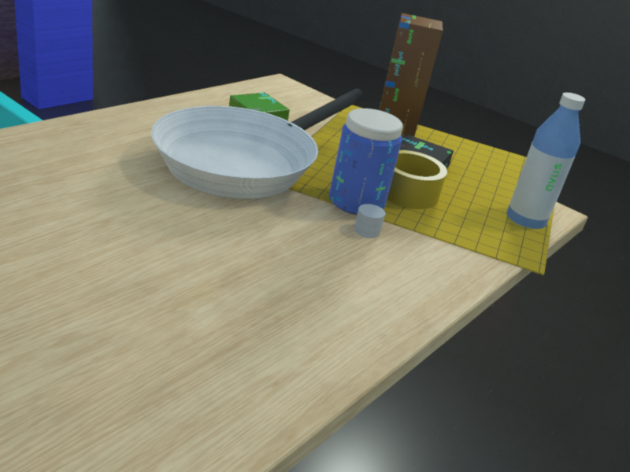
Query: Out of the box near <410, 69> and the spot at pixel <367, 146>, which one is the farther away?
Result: the box near <410, 69>
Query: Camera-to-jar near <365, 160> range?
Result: 0.865m
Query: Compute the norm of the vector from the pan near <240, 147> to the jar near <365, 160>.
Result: 0.247m
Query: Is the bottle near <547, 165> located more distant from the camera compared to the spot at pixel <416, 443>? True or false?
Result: false
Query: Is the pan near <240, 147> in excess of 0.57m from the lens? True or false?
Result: true
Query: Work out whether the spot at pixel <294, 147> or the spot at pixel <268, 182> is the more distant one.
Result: the spot at pixel <294, 147>
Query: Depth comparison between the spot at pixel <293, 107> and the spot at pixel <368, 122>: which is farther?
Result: the spot at pixel <293, 107>
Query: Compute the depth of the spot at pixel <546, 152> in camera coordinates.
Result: 0.911m
